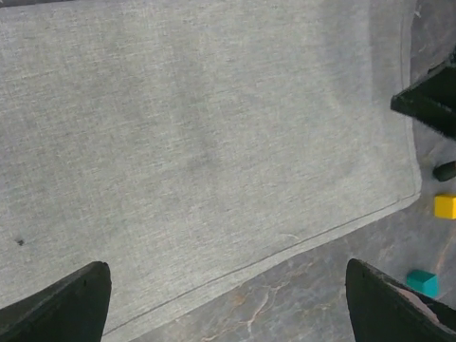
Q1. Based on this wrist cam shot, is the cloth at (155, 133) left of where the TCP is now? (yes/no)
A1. yes

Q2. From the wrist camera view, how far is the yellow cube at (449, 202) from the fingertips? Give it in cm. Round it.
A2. It measures 42 centimeters.

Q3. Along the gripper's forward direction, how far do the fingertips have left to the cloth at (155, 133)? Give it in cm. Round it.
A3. The cloth at (155, 133) is 17 centimeters ahead.

